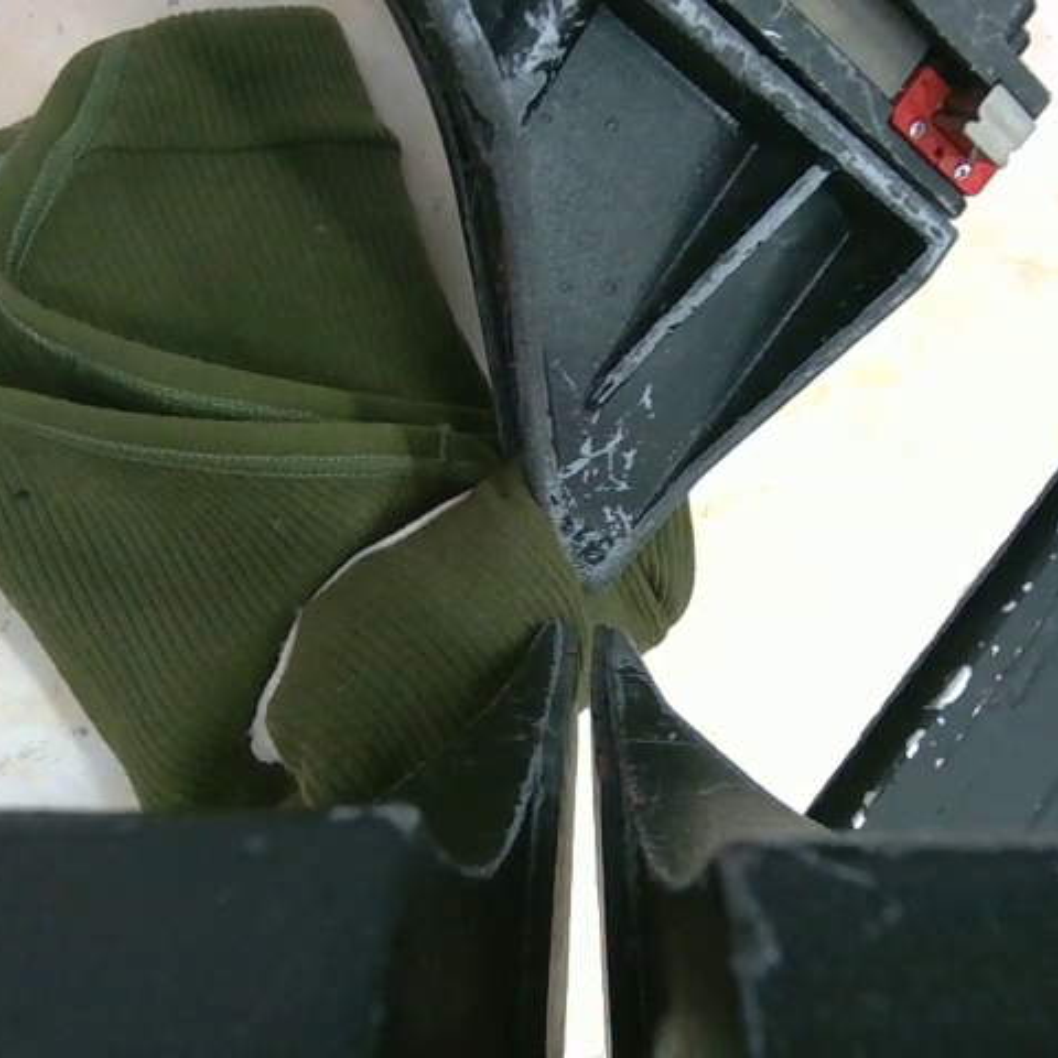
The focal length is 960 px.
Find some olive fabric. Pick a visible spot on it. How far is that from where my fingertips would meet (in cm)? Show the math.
Where the fingertips would meet: pixel (582, 653), depth ≈ 14.9 cm
Olive fabric: pixel (173, 395), depth ≈ 15.5 cm
Forward = object depth - fingertip depth = 15.5 - 14.9 = 0.6 cm
Right of the fingertips ≈ -6.7 cm
Down from the fingertips ≈ -4.1 cm
Straight-line distance = √(forward² + right² + down²) = √(0.6² + (-6.7)² + (-4.1)²) = 7.9 cm
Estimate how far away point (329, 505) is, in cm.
15.9
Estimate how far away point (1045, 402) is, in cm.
25.6
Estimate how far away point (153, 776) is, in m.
0.157
